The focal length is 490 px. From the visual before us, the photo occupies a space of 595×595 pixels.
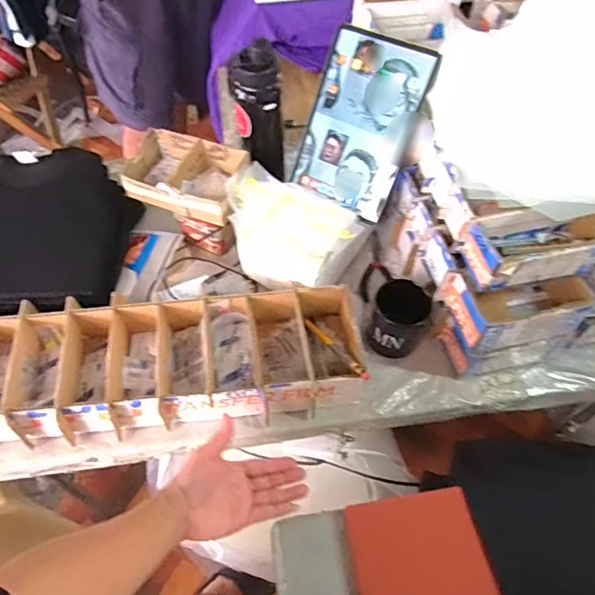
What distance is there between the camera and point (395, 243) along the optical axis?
84.8cm

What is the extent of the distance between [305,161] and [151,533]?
0.569 metres

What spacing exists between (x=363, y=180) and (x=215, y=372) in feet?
1.193

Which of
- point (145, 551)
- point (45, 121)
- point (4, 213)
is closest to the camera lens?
point (145, 551)

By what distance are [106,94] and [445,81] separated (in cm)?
102.0

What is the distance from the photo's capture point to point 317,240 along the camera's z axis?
72.4 centimetres

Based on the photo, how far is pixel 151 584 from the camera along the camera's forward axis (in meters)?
1.184

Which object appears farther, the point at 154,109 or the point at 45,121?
the point at 45,121

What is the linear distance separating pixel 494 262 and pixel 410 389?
0.233 metres

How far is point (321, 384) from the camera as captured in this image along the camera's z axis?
0.647 metres

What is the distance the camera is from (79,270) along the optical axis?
0.765 metres

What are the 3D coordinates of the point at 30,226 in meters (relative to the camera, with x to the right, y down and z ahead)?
(-0.415, -0.110, 0.754)

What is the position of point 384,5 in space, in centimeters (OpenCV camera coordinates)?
(14.7, -49.5, 84.1)

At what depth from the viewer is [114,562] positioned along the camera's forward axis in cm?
41.7

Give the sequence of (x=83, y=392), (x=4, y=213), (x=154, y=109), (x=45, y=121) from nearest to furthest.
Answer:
(x=83, y=392), (x=4, y=213), (x=154, y=109), (x=45, y=121)

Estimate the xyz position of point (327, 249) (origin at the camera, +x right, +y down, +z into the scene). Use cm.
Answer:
(4.4, -7.1, 71.9)

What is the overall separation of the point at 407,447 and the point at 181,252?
0.880 metres

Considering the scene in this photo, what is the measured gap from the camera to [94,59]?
1.269m

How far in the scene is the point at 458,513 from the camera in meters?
0.500

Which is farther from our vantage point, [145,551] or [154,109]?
[154,109]

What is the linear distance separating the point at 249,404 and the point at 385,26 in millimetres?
672

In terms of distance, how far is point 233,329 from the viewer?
2.466ft

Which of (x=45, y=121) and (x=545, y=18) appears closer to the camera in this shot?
(x=545, y=18)
